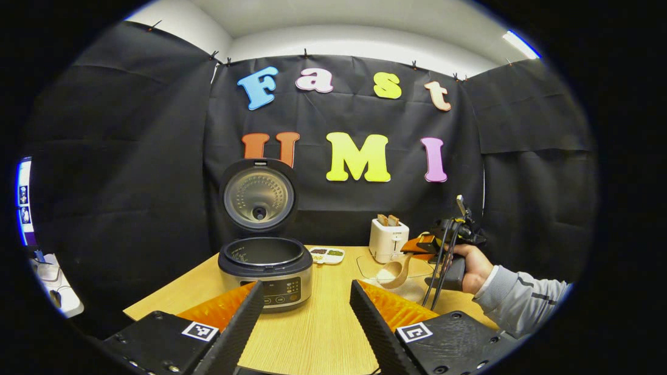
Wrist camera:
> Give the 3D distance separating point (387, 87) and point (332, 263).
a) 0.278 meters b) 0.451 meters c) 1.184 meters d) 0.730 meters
c)
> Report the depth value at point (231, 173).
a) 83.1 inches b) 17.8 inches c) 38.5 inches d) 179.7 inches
b)
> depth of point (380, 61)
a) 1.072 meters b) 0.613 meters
a)
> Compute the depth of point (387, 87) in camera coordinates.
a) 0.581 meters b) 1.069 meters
b)
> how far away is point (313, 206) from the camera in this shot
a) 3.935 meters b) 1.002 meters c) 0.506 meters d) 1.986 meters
b)
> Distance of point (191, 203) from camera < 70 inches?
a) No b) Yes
b)
